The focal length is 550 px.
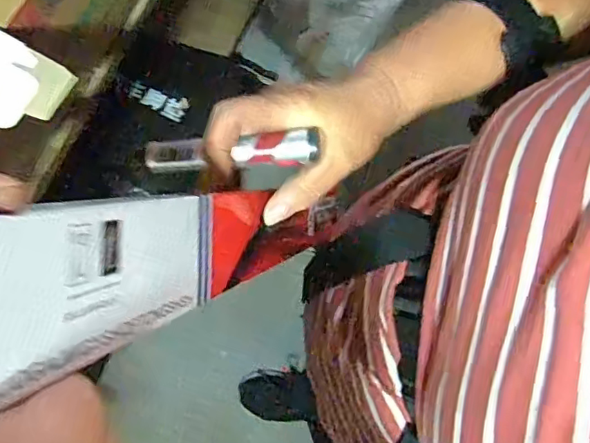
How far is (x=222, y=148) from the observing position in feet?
0.945

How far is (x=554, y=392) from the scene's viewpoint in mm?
236

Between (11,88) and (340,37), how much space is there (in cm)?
88.3

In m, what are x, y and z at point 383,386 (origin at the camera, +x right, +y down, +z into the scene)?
(0.052, 0.099, 0.367)

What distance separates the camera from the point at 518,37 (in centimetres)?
33.9

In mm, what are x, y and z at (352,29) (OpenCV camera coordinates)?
(121, -425, 1175)

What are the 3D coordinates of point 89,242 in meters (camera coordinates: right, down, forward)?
(-0.065, 0.006, 0.168)

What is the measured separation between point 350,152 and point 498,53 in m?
0.114

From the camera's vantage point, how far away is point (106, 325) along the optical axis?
0.182 meters

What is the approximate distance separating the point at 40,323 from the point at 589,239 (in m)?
0.209

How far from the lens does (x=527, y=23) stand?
0.339 m

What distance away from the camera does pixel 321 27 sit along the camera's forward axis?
1151 millimetres

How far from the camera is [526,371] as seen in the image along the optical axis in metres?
0.249

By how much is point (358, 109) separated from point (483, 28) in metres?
0.098

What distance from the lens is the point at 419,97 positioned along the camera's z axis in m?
0.335

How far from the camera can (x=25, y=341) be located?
0.480ft

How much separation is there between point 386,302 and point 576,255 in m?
0.139

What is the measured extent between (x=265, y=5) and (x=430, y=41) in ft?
3.196
